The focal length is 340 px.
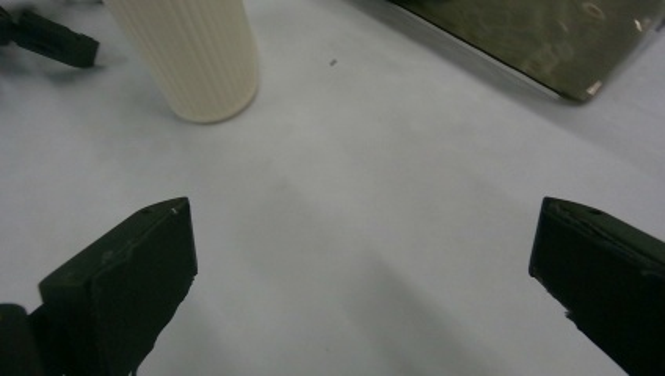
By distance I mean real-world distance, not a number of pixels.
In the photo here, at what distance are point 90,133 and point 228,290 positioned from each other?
13.9cm

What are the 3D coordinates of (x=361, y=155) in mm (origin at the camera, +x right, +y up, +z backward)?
(16, 17, -186)

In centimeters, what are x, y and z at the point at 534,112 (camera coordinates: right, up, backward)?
(11.5, 4.3, -19.3)

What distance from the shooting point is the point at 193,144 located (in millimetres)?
197

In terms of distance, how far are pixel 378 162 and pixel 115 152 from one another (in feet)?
0.50

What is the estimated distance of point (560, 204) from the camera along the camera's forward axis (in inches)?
3.00

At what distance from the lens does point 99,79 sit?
23.2 centimetres

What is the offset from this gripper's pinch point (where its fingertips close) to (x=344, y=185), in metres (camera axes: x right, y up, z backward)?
(-0.002, 0.008, -0.064)

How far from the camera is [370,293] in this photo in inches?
5.84

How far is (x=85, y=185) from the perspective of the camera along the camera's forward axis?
0.19 m

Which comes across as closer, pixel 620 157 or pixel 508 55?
pixel 620 157

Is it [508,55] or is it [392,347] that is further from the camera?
[508,55]

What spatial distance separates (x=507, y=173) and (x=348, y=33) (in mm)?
143

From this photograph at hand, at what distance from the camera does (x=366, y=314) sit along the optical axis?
0.14m

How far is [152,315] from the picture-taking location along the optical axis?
6.8cm

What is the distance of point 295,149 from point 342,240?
0.197 ft

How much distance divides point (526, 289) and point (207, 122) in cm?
18.8

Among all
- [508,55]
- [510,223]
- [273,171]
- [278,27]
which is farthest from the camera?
[278,27]

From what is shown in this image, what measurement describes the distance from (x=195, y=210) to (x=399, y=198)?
0.10m

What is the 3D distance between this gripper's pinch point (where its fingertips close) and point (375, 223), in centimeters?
5.5

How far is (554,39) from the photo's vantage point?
178 mm

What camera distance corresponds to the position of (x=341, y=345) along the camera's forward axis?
13.9 cm

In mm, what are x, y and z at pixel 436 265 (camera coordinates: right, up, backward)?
(47, -35, -153)

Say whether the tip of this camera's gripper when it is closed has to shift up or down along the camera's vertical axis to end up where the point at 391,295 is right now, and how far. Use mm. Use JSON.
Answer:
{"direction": "down", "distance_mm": 40}

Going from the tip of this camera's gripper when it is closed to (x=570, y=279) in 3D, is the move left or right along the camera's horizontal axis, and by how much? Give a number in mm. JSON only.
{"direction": "right", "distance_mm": 43}

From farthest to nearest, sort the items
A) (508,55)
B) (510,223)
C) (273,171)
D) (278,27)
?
(278,27)
(508,55)
(273,171)
(510,223)
